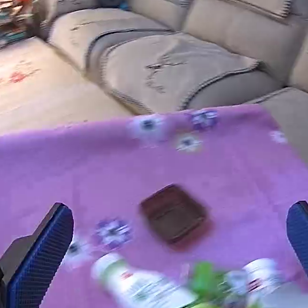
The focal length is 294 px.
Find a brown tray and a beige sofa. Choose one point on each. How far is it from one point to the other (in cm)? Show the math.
Brown tray: at (175, 214), depth ≈ 35.9 cm
Beige sofa: at (203, 45), depth ≈ 146.2 cm
Difference in the image plane ≈ 55.9 cm
Depth difference = 146.2 - 35.9 = 110.3 cm
Total distance = sqrt(difference in the image plane^2 + depth difference^2) = sqrt(55.9^2 + 110.3^2) = 123.7 cm
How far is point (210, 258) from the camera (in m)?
0.34
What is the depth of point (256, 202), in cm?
41.4
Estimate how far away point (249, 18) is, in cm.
141.6
